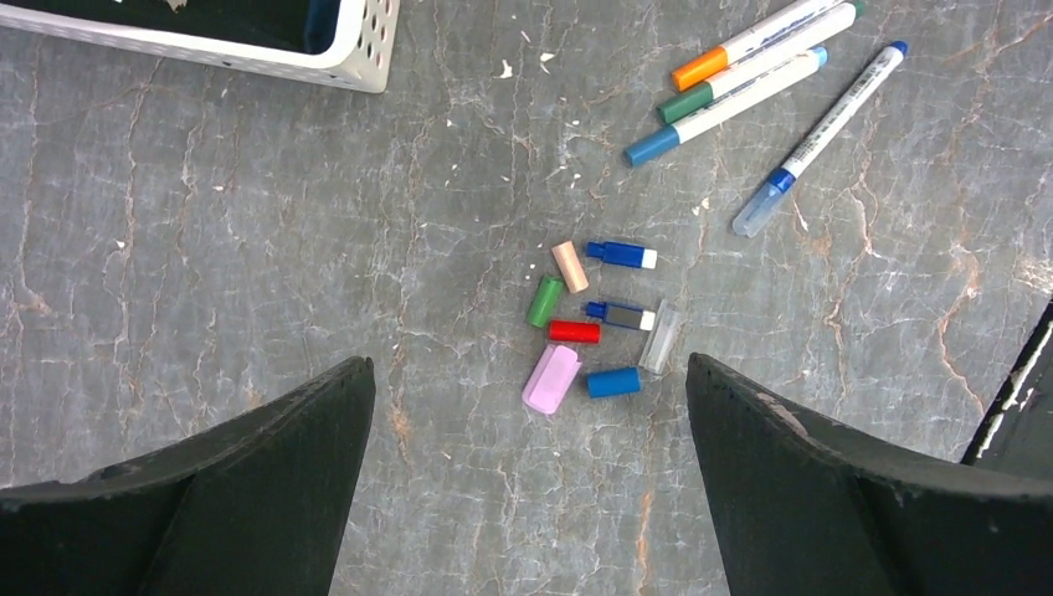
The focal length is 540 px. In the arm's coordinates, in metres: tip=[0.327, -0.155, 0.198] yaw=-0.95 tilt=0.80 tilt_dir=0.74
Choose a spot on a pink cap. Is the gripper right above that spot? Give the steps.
Pink cap: at (558, 366)
Spot straight below the gripper: (565, 301)
Error right in the image ≈ -0.002 m
Error up in the image ≈ -0.038 m
Image right, in the arm's axes = (cos(yaw), sin(yaw)) = (cos(-0.95), sin(-0.95)) = (0.582, -0.813)
Image up, in the arm's axes = (-sin(yaw), cos(yaw)) = (0.813, 0.582)
Move = error right × image right + error up × image up = -0.002 × (0.582, -0.813) + (-0.038) × (0.813, 0.582) = (-0.032, -0.020) m
Goal = tip + move = (0.327, -0.155) + (-0.032, -0.020) = (0.295, -0.175) m
Length of the move = √((-0.032)² + (-0.020)²) = 0.038 m
Lined up (within 0.02 m)? 0.038 ≥ 0.02, so no
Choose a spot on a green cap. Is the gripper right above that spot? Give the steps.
Green cap: at (546, 297)
Spot straight below the gripper: (565, 301)
Error right in the image ≈ -0.010 m
Error up in the image ≈ 0.003 m
Image right, in the arm's axes = (cos(yaw), sin(yaw)) = (cos(-0.95), sin(-0.95)) = (0.582, -0.813)
Image up, in the arm's axes = (-sin(yaw), cos(yaw)) = (0.813, 0.582)
Move = error right × image right + error up × image up = -0.010 × (0.582, -0.813) + 0.003 × (0.813, 0.582) = (-0.003, 0.010) m
Goal = tip + move = (0.327, -0.155) + (-0.003, 0.010) = (0.324, -0.145) m
Length of the move = √((-0.003)² + 0.010²) = 0.010 m
Lined up (within 0.02 m)? 0.010 < 0.02, so yes
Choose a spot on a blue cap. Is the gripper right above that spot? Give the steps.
Blue cap: at (652, 145)
Spot straight below the gripper: (565, 301)
Error right in the image ≈ 0.051 m
Error up in the image ≈ 0.092 m
Image right, in the arm's axes = (cos(yaw), sin(yaw)) = (cos(-0.95), sin(-0.95)) = (0.582, -0.813)
Image up, in the arm's axes = (-sin(yaw), cos(yaw)) = (0.813, 0.582)
Move = error right × image right + error up × image up = 0.051 × (0.582, -0.813) + 0.092 × (0.813, 0.582) = (0.104, 0.012) m
Goal = tip + move = (0.327, -0.155) + (0.104, 0.012) = (0.431, -0.143) m
Length of the move = √(0.104² + 0.012²) = 0.105 m
Lined up (within 0.02 m)? 0.105 ≥ 0.02, so no
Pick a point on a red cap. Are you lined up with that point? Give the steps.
Red cap: at (564, 329)
Spot straight below the gripper: (565, 301)
Error right in the image ≈ 0.001 m
Error up in the image ≈ -0.016 m
Image right, in the arm's axes = (cos(yaw), sin(yaw)) = (cos(-0.95), sin(-0.95)) = (0.582, -0.813)
Image up, in the arm's axes = (-sin(yaw), cos(yaw)) = (0.813, 0.582)
Move = error right × image right + error up × image up = 0.001 × (0.582, -0.813) + (-0.016) × (0.813, 0.582) = (-0.012, -0.010) m
Goal = tip + move = (0.327, -0.155) + (-0.012, -0.010) = (0.315, -0.165) m
Length of the move = √((-0.012)² + (-0.010)²) = 0.016 m
Lined up (within 0.02 m)? 0.016 < 0.02, so yes
